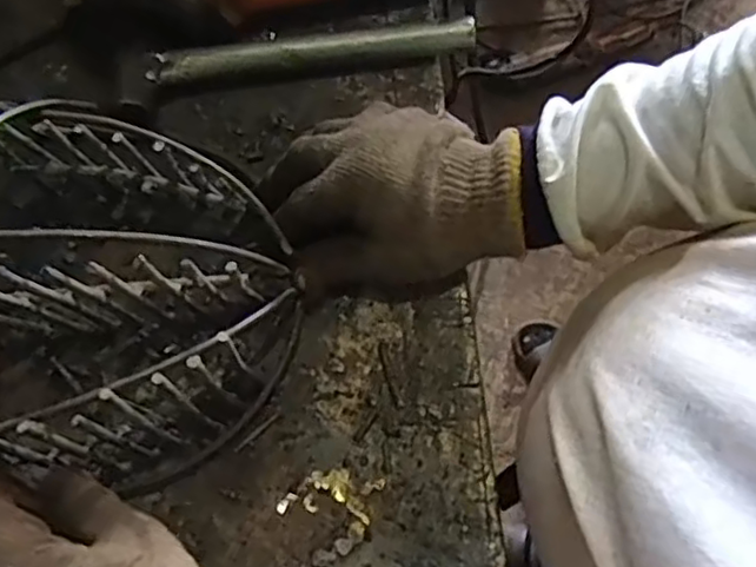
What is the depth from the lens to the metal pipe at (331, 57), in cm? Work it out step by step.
Edge pixels: (145, 74), (476, 34)
Actual size across the view ≈ 22.4 cm
Size in pixels = √((476 − 145)² + (74 − 34)²) = 333 px
Focal length ≈ 740 px
Depth = focal length × actual size / size in pixels = 740 × 22.4 / 333 = 49.8 cm
